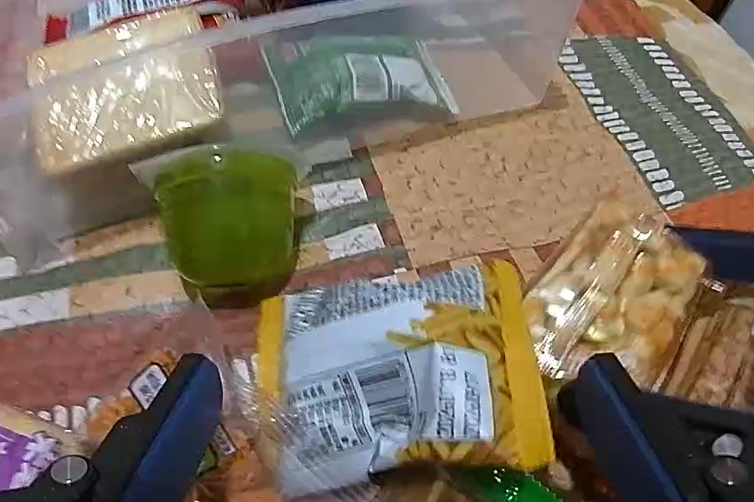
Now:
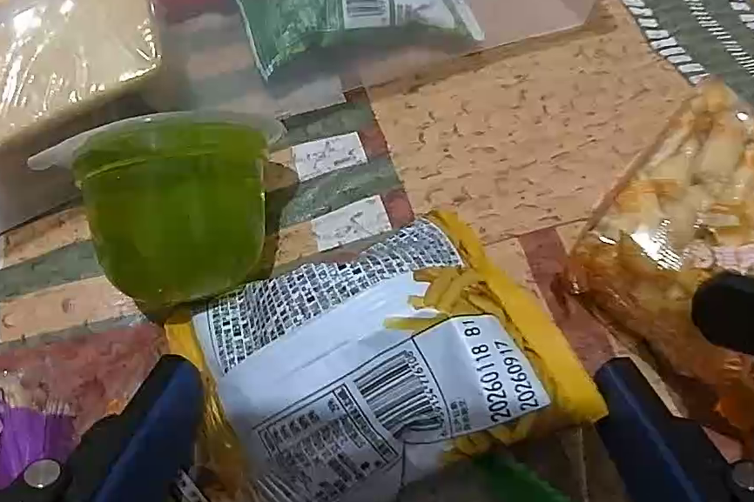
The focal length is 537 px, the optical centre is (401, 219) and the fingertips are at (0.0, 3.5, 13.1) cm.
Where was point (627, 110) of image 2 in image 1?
[570, 170]
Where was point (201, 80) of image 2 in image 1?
[242, 133]
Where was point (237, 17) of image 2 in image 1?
[270, 87]
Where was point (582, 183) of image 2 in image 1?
[530, 222]
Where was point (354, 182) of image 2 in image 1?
[358, 213]
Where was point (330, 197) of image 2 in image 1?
[339, 223]
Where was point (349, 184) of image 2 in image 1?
[354, 215]
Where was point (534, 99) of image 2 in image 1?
[496, 160]
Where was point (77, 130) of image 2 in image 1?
[156, 154]
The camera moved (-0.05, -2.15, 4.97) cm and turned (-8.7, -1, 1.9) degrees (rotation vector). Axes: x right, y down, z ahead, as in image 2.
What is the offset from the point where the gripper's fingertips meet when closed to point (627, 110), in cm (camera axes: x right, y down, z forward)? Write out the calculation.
In image 1: (570, 170)
Lens distortion: too large to triangulate
Depth by eye ≈ 17.1 cm
Right of the camera ≈ 7.8 cm
Down from the camera ≈ -3.7 cm
From the fingertips = (right, down, depth) − fingertips = (7.8, -3.7, 17.1) − (0.0, 3.5, 13.1) = (7.8, -7.2, 4.0) cm
Would closing now pinch that exact spot? no
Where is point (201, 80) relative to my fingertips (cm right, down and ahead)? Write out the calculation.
In image 1: (242, 133)
Lens distortion: too large to triangulate
Depth by eye ≈ 13.3 cm
Right of the camera ≈ -5.3 cm
Down from the camera ≈ -3.7 cm
From the fingertips = (right, down, depth) − fingertips = (-5.3, -3.7, 13.3) − (0.0, 3.5, 13.1) = (-5.3, -7.2, 0.2) cm
Would closing now pinch that exact spot? no
